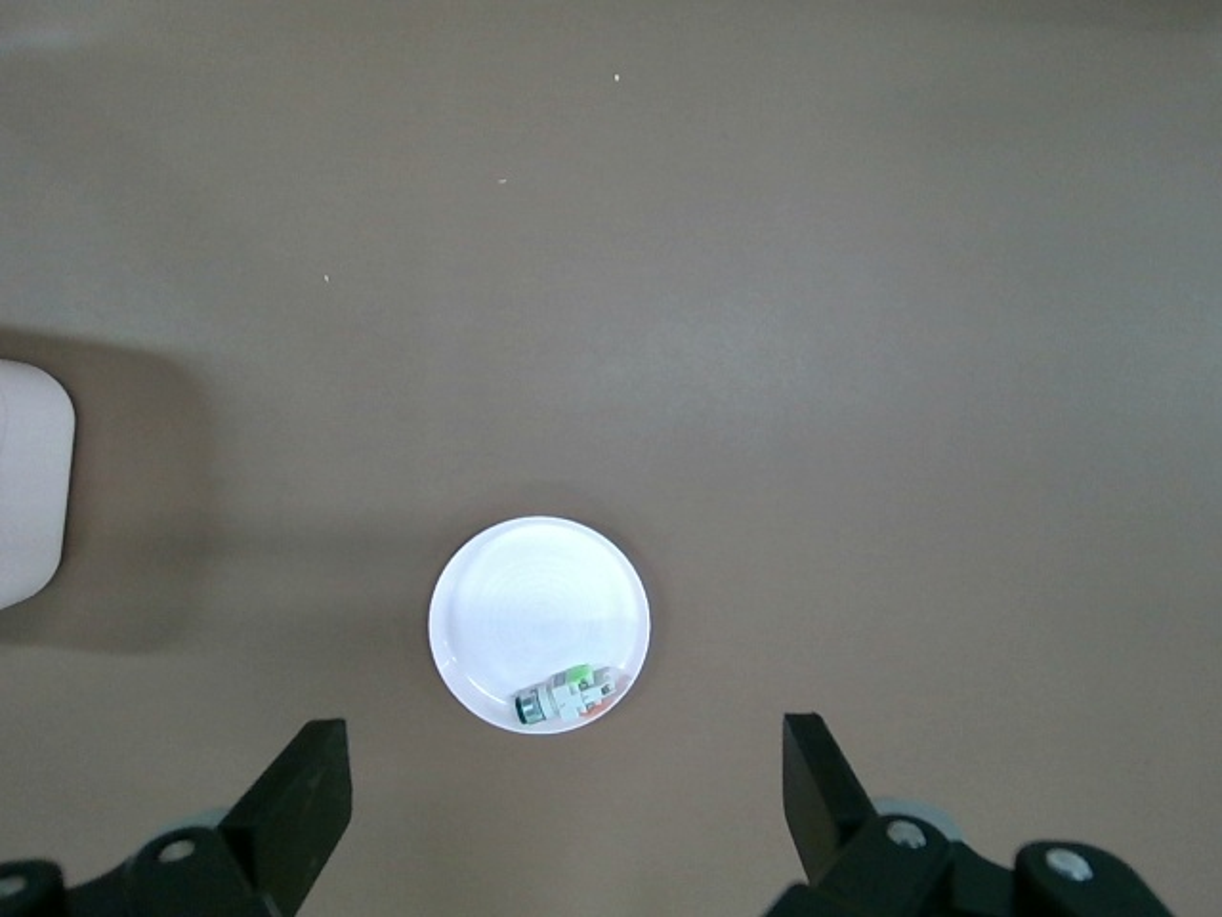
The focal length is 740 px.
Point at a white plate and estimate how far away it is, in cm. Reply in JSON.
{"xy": [537, 600], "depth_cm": 62.8}
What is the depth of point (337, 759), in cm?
14.4
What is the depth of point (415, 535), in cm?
62.6
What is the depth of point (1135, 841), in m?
0.663
